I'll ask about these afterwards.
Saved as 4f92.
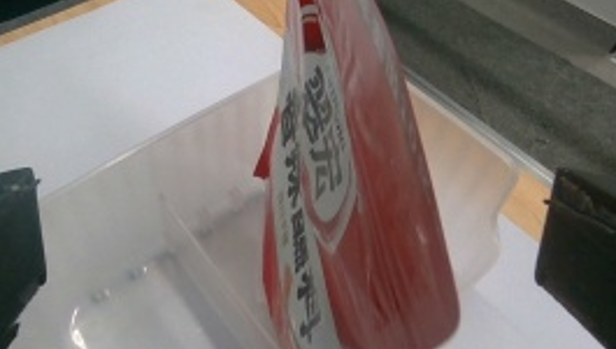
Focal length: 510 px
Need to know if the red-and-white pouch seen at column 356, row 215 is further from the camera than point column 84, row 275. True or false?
false
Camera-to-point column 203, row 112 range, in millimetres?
259
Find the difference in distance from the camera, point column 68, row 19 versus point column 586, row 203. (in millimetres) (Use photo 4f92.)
348
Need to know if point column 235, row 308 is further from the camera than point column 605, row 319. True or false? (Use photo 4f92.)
true
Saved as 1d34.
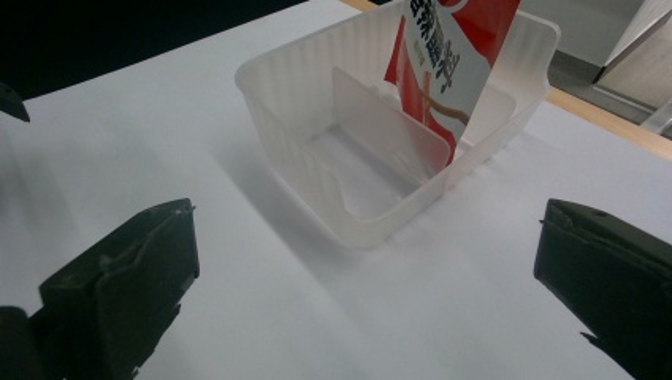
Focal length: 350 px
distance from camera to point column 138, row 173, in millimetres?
308
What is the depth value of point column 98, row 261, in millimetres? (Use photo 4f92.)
271
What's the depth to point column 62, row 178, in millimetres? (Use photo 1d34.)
307
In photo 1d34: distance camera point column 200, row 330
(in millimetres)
222
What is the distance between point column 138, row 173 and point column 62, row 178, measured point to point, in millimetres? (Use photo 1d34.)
68
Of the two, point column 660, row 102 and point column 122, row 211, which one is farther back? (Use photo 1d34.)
point column 660, row 102
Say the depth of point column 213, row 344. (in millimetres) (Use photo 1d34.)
216
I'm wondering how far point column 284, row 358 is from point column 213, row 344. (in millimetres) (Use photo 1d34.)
47
